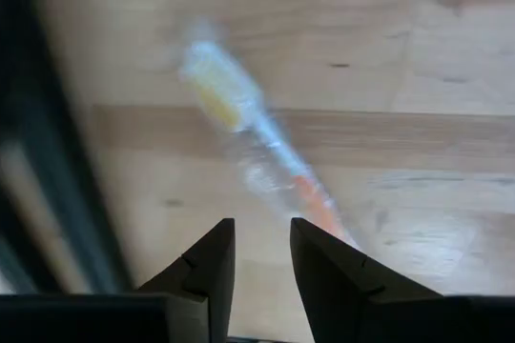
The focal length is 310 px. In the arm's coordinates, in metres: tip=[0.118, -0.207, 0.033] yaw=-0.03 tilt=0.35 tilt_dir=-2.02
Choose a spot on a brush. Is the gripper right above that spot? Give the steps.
Brush: at (259, 143)
Spot straight below the gripper: (267, 165)
Error right in the picture ≈ -0.004 m
Error up in the picture ≈ 0.012 m
Picture right, in the arm's axes = (cos(yaw), sin(yaw)) = (cos(-0.03), sin(-0.03)) = (1.000, -0.030)
Picture up, in the arm's axes = (-sin(yaw), cos(yaw)) = (0.030, 1.000)
Move = error right × picture right + error up × picture up = -0.004 × (1.000, -0.030) + 0.012 × (0.030, 1.000) = (-0.004, 0.012) m
New position = tip + move = (0.118, -0.207) + (-0.004, 0.012) = (0.114, -0.195) m
Length of the move = √((-0.004)² + 0.012²) = 0.013 m
Lined up (within 0.02 m)? 0.013 < 0.02, so yes
